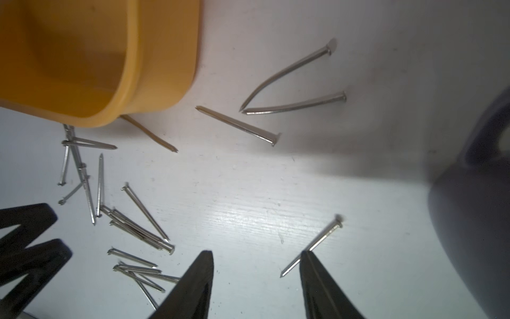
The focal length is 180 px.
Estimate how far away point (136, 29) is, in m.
0.085
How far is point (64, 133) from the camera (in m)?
0.215
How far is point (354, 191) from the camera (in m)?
0.132
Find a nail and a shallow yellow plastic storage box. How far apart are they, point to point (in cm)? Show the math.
Nail: at (257, 132), depth ≈ 14.4 cm
Shallow yellow plastic storage box: at (98, 60), depth ≈ 17.4 cm
Gap across the image ≈ 17.0 cm
Depth gap = 17.4 − 14.4 = 3.0 cm
Distance = √(gap across the image² + depth gap²) = √(17.0² + 3.0²) = 17.3 cm
